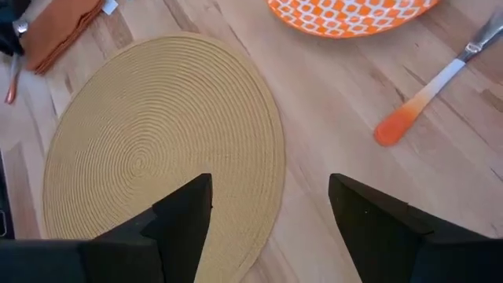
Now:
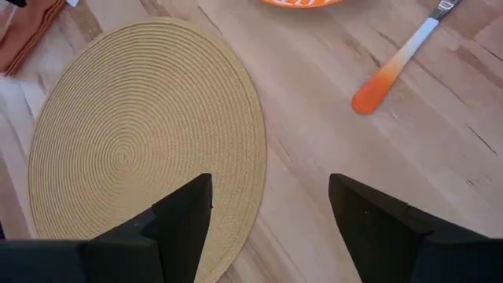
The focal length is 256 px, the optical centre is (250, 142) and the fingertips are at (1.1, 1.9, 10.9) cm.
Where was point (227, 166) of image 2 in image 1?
[243, 179]
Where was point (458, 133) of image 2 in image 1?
[480, 174]
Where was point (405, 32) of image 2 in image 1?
[431, 70]
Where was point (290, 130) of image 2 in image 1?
[309, 153]
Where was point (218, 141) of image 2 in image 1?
[237, 154]
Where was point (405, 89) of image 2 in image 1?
[428, 125]
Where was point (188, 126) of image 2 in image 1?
[207, 136]
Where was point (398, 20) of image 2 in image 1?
[425, 58]
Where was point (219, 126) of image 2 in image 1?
[238, 139]
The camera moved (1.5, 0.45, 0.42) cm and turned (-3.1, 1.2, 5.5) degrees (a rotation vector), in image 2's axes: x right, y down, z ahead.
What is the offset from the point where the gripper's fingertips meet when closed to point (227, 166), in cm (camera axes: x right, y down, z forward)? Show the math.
Same point in image 1: (243, 179)
Lens distortion: small
Corrected for the turn = (243, 179) rotated by (3.1, -1.2, -5.5) degrees = (241, 166)
Disparity in x = 241 − 227 = 14 px
Pixels from centre = 241 − 250 = -9 px
Depth = (focal length × move right − pixels from centre × move ahead) ÷ disparity = (256 × 1.5 − (-9) × 0.42) ÷ 14 = (384 − (-3.78)) ÷ 14 = 387.78 ÷ 14 = 27.7 cm
Right of the camera = (x − centre x) × depth ÷ focal length = (227 − 250) × 27.7 ÷ 256 = -2.5 cm
Down from the camera = (y − centre y) × depth ÷ focal length = (166 − 142) × 27.7 ÷ 256 = 2.6 cm
From the fingertips = (right, down, depth) − fingertips = (-2.5, 2.6, 27.7) − (1.1, 1.9, 10.9) = (-3.6, 0.7, 16.8) cm
Is that point where the fingertips would close? no
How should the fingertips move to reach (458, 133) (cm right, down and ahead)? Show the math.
Same point in image 1: (480, 174)
Lens distortion: small, but the shift is too small to rely on once the turn is undone
Depth by eye ≈ 20.6 cm
Right of the camera ≈ 17.0 cm
Down from the camera ≈ -0.7 cm
From the fingertips = (right, down, depth) − fingertips = (17.0, -0.7, 20.6) − (1.1, 1.9, 10.9) = (15.9, -2.6, 9.7) cm
Is that point where the fingertips would close? no
